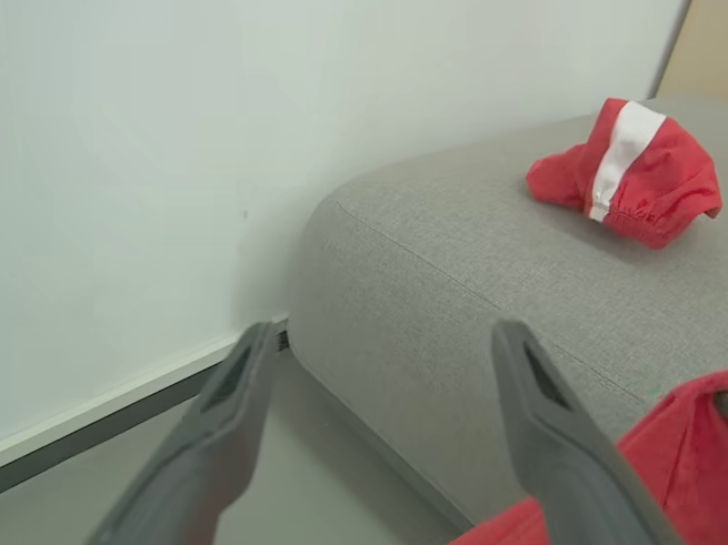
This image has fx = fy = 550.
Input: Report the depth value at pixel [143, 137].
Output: 52cm from the camera.
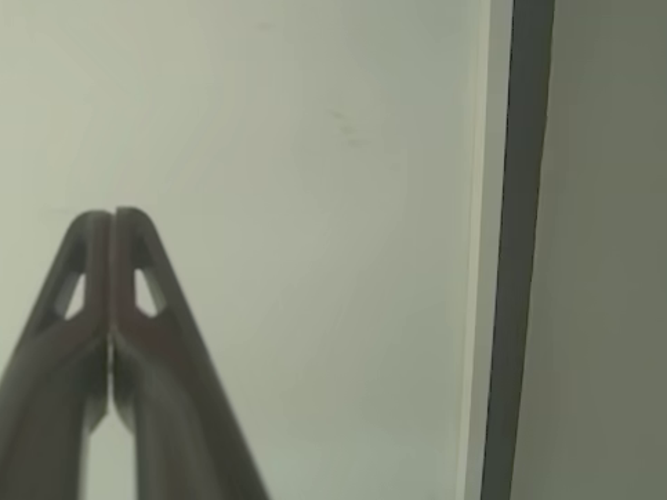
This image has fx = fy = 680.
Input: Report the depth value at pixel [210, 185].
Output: 61cm from the camera.
